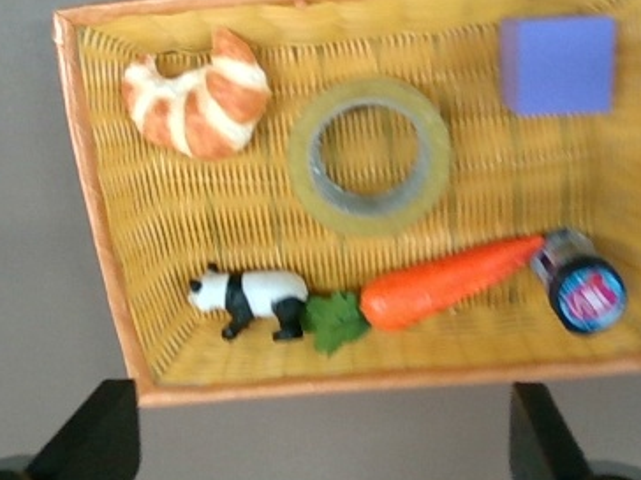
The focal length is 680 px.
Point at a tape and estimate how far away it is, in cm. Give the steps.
Pixel: (351, 213)
Edge pixels: (287, 156), (449, 156)
Size in pixels = 449 - 287 = 162 px
True size ≈ 11.0 cm
Depth = focal length * true size / size in pixels = 680 * 11.0 / 162 = 46.2 cm
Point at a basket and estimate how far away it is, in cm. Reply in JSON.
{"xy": [604, 174], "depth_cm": 50.1}
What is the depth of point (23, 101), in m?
0.512
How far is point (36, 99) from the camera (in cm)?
51.1
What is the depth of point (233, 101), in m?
0.458
